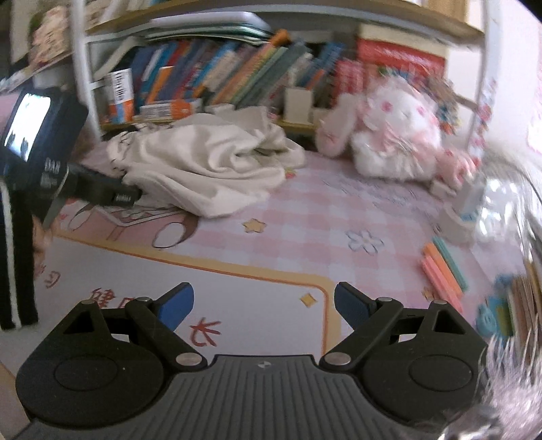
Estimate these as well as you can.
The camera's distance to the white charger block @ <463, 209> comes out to 25.8 centimeters.
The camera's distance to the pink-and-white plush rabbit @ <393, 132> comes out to 34.2 centimeters.
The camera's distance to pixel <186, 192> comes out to 28.1 centimeters.
